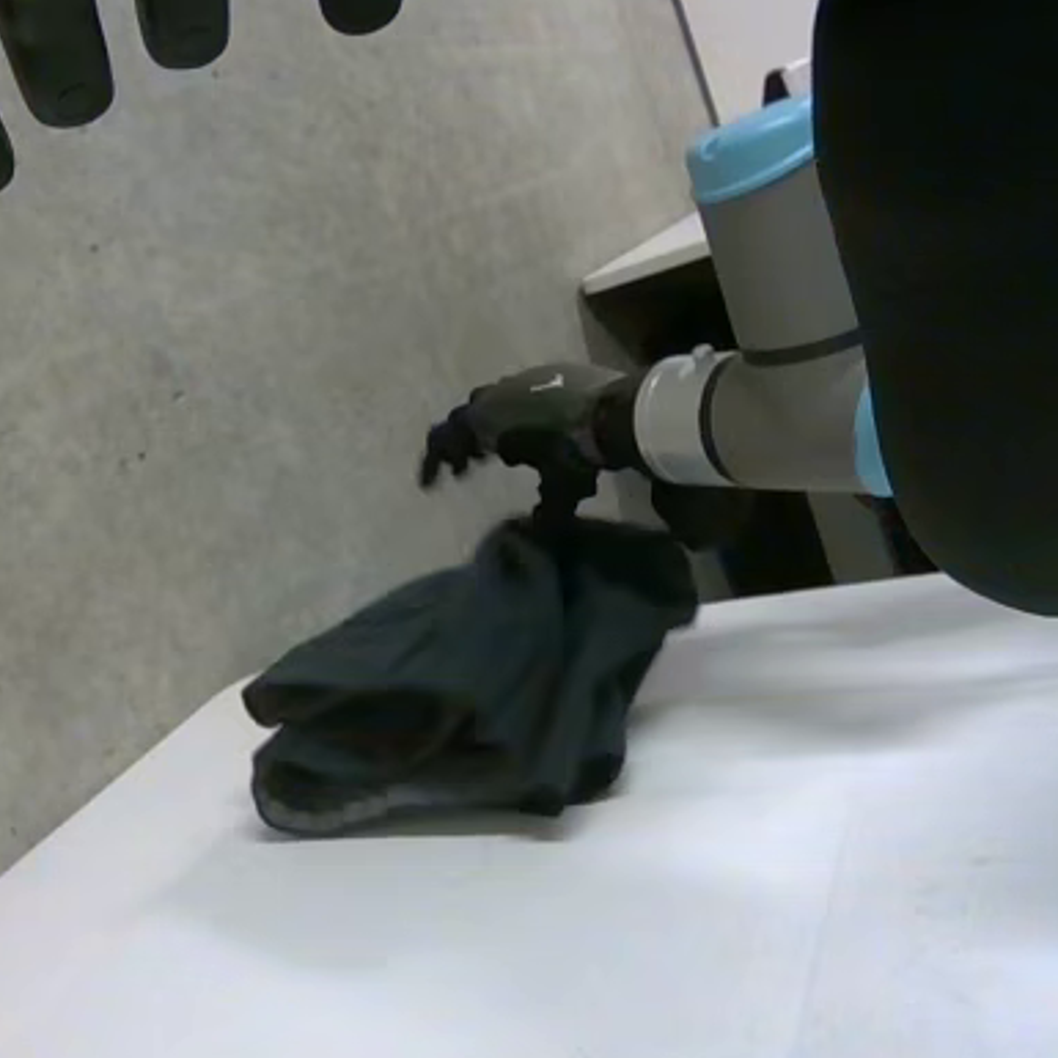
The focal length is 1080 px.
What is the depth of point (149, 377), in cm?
93.0
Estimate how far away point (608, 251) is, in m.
1.857
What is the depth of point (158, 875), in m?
0.630
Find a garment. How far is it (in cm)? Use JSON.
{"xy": [468, 680], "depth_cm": 53.4}
